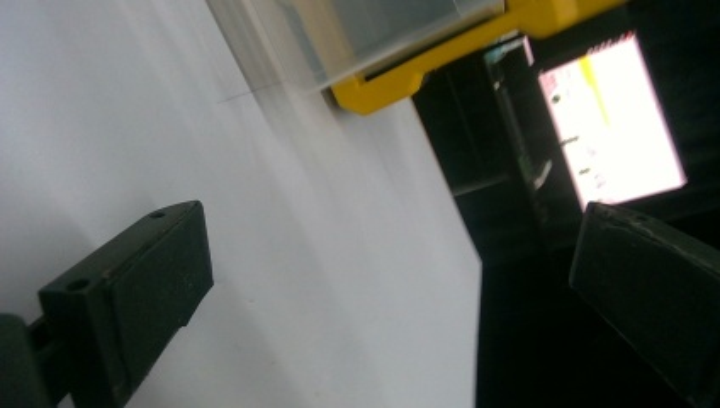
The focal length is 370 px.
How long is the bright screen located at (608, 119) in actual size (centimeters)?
61.6 centimeters.
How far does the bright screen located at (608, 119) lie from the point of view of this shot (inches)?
58.0 inches.
